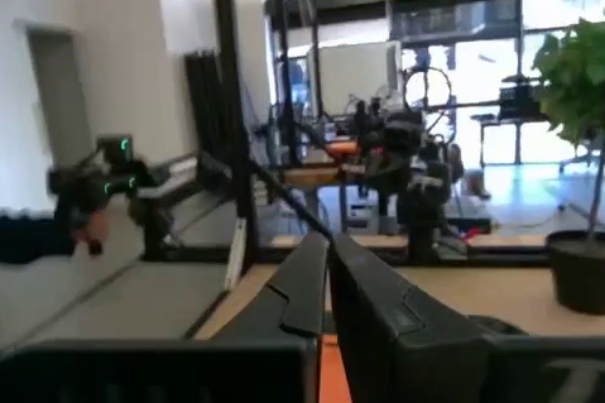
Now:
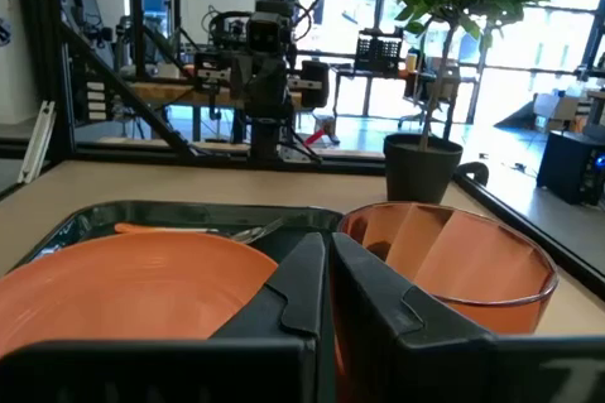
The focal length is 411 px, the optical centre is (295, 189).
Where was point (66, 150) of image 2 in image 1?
[254, 256]
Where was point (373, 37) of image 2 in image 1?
[517, 84]
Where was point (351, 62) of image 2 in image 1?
[495, 111]
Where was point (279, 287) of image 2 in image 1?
on the gripper
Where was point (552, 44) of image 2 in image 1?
out of view
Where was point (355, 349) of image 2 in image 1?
on the gripper
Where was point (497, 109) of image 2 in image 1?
out of view
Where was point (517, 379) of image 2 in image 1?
on the gripper
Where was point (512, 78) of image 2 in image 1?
out of view
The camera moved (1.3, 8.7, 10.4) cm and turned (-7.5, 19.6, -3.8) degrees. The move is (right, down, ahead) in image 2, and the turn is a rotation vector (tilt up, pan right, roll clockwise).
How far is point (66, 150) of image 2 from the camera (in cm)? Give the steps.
In image 1: (254, 256)
Lens distortion: small
With the camera's turn undone = (254, 256) rotated by (7.5, -19.6, 3.8) degrees = (99, 197)
Shift in y = 197 - 150 = 47 px
Pixels from centre = 197 - 189 = 8 px
Depth = (focal length * move down - pixels from centre * move ahead) / shift = (411 * 8.7 - 8 * 10.4) / 47 = (3575.7 - 83.2) / 47 = 3492.5 / 47 = 74.3 cm
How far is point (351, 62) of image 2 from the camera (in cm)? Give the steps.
In image 1: (495, 111)
Lens distortion: small
With the camera's turn undone = (495, 111) rotated by (7.5, -19.6, 3.8) degrees = (350, 72)
Shift in y = 72 - 62 = 10 px
Pixels from centre = 72 - 189 = -117 px
Depth = (focal length * move down - pixels from centre * move ahead) / shift = (411 * 8.7 - (-117) * 10.4) / 10 = (3575.7 - (-1216.8)) / 10 = 4792.5 / 10 = 479.2 cm
